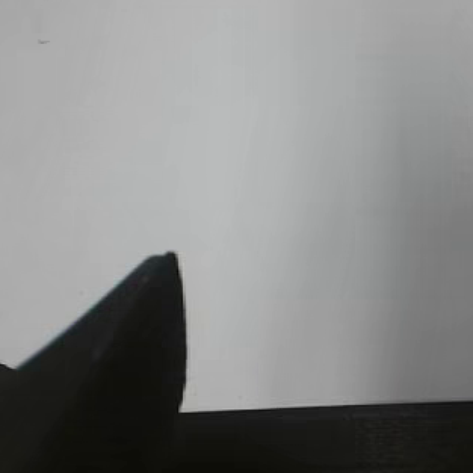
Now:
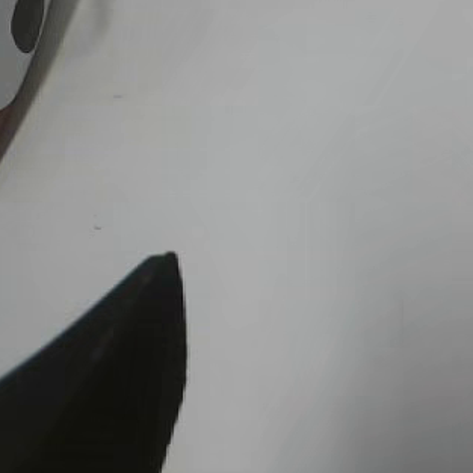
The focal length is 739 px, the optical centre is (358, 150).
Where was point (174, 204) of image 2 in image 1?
[131, 17]
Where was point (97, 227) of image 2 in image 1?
[41, 43]
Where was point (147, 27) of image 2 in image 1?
out of view
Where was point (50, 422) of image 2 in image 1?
on the gripper
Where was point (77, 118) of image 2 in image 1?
out of view
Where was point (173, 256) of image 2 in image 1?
on the gripper
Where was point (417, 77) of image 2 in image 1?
out of view
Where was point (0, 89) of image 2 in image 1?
out of view
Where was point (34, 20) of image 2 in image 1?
out of view
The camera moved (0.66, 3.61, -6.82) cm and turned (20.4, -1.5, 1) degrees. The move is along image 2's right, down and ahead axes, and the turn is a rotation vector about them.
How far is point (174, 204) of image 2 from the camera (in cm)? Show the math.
In image 1: (131, 17)
Lens distortion: small
Without the rotation = (131, 17) rotated by (-20.4, 1.5, -1) degrees = (152, 287)
Disparity in y = 287 − 204 = 83 px
Pixels from centre = 287 − 150 = 137 px
Depth = (focal length × move down − pixels from centre × move ahead) ÷ disparity = (739 × 3.61 − 137 × (-6.82)) ÷ 83 = (2667.79 − (-934.34)) ÷ 83 = 3602.13 ÷ 83 = 43.4 cm
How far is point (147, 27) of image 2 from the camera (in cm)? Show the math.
In image 1: out of view, so can't triangulate
Estimated depth ≈ 52.9 cm
